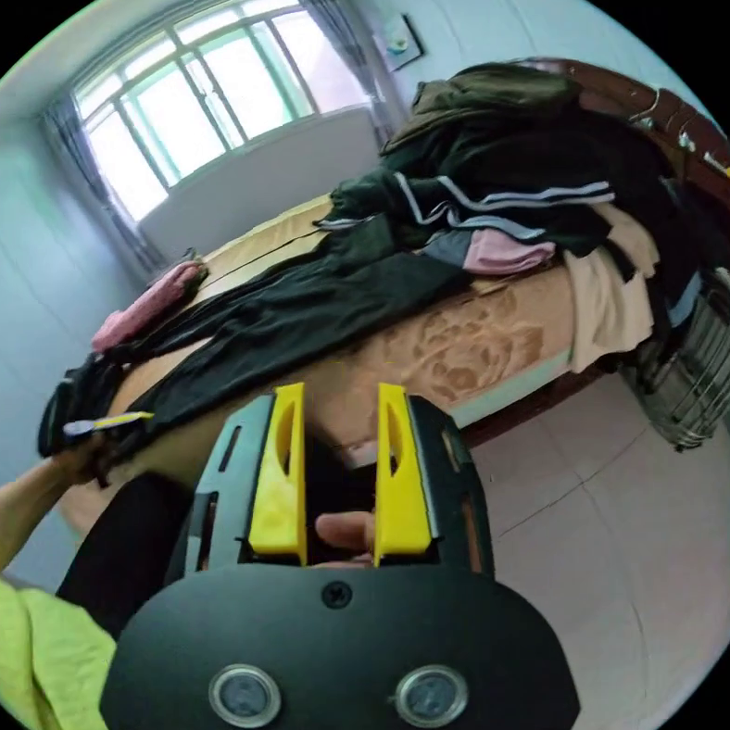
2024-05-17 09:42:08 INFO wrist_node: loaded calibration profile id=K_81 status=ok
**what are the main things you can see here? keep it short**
bed, clothes, window, curtains, wall picture, wire basket, gripper, a person's arm

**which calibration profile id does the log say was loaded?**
K_81

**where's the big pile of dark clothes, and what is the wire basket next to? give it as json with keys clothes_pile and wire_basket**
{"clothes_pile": "on the bed", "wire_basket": "next to the bed"}

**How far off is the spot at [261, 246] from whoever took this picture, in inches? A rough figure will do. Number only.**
40

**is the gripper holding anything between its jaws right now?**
no, the yellow jaws are open and not gripping any object, though a person's finger shows behind them.

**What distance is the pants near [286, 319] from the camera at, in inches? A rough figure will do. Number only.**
17

